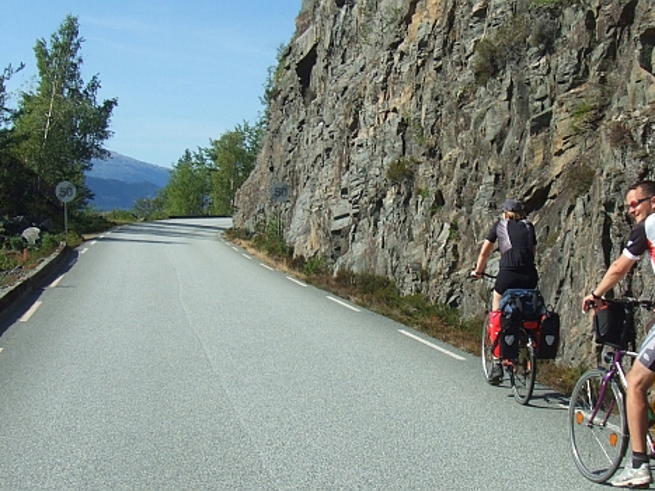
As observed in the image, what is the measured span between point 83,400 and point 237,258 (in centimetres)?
1992

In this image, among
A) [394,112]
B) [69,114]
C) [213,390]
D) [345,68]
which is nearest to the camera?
[213,390]

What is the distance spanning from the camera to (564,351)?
9304 millimetres

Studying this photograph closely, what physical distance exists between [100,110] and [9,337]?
54033mm

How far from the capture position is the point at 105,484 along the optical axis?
5.26 m

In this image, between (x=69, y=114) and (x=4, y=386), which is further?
(x=69, y=114)

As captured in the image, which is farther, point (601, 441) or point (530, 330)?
point (530, 330)

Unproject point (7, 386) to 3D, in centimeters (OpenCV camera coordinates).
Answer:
(-332, 146, 826)

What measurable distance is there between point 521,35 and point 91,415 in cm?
1182

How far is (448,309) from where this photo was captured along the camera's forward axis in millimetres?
14423

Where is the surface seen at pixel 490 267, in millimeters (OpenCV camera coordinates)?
(2788, 371, 13393)

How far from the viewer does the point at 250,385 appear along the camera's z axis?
8266 millimetres

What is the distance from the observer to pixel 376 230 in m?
20.3

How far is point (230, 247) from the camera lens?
34.1 m

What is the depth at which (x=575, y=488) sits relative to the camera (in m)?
5.13

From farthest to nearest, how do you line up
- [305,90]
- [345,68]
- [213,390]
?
1. [305,90]
2. [345,68]
3. [213,390]

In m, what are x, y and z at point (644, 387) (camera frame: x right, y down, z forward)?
(1.95, 0.88, 4.79)

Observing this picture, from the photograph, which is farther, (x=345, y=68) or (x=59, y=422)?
(x=345, y=68)

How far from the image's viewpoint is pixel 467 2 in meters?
19.3

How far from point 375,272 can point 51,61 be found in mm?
48282

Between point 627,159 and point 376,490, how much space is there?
605 cm

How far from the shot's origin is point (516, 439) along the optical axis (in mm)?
6256

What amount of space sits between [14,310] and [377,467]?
10.7m
